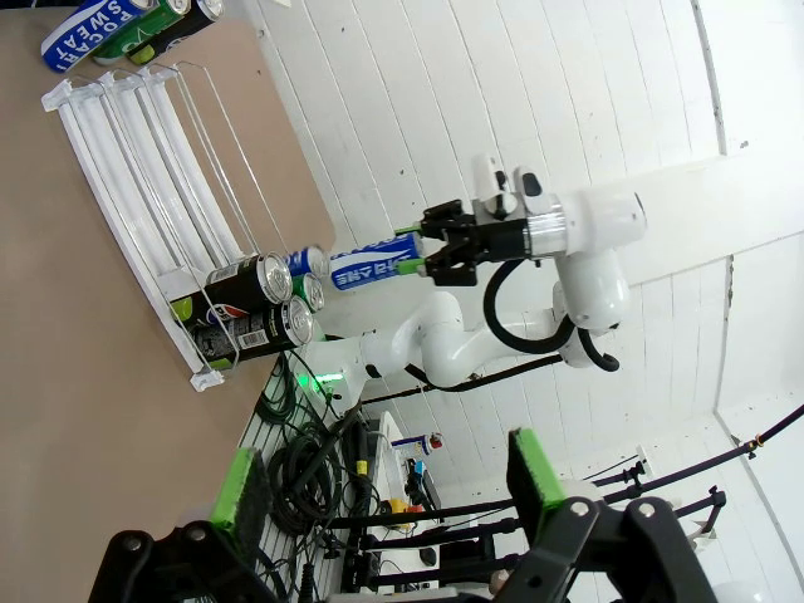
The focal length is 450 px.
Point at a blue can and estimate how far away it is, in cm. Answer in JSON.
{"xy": [372, 263], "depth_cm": 61.2}
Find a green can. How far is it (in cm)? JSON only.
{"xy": [308, 288], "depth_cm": 54.3}
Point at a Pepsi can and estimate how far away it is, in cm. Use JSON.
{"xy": [310, 260], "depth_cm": 59.7}
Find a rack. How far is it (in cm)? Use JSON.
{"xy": [135, 126], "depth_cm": 46.1}
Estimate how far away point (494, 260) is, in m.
0.588
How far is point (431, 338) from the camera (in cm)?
99.2
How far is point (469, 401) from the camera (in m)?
2.500
